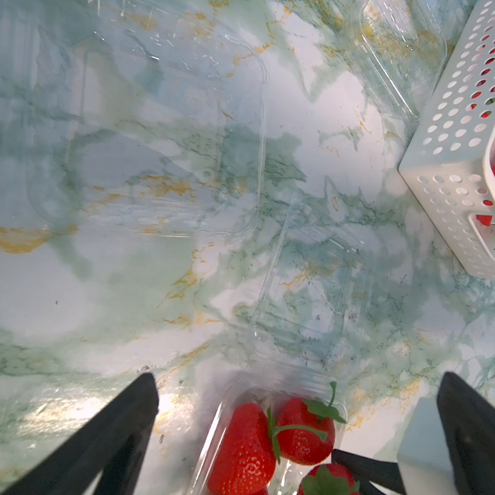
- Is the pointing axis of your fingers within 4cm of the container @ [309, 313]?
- nope
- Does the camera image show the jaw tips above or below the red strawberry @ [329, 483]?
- above
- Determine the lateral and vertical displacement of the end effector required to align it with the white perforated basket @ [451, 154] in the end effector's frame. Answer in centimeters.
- 13.2cm to the right, 2.4cm up
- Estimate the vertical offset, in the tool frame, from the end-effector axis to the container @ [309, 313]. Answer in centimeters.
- 7.4cm down
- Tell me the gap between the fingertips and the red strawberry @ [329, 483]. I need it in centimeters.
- approximately 12.5cm
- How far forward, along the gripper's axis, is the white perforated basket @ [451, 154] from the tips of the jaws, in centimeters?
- approximately 18.0cm
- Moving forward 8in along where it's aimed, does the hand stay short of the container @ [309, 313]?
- nope
